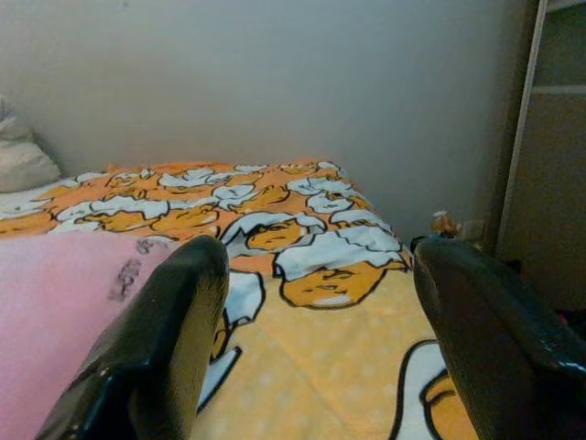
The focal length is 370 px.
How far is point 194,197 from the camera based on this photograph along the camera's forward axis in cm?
87.7

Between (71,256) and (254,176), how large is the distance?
74.7 cm

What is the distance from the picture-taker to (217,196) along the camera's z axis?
0.870 metres

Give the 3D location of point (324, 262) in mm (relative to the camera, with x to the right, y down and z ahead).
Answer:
(45, 62, 513)

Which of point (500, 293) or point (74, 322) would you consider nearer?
point (500, 293)

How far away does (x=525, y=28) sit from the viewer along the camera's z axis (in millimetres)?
1064

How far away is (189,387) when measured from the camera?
7.2cm

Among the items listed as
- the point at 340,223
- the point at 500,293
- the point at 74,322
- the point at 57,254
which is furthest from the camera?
the point at 340,223

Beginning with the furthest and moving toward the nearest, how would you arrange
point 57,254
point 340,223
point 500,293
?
point 340,223, point 57,254, point 500,293

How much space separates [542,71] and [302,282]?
3.336 ft

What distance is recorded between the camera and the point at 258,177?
100.2 cm

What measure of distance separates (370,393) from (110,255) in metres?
0.238

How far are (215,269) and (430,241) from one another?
5.7cm

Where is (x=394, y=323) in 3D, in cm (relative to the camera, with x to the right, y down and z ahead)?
(10.4, 10.7, 37.9)

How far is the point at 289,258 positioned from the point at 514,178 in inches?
38.41

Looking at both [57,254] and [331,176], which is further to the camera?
[331,176]

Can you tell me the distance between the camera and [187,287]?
0.073m

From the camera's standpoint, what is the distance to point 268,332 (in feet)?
1.231

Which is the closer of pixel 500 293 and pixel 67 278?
pixel 500 293

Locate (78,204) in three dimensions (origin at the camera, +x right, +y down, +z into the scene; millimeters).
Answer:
(-508, -31, 877)

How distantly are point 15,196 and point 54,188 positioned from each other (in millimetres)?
105

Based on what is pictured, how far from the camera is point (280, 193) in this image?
830 mm

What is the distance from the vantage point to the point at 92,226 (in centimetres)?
73.6
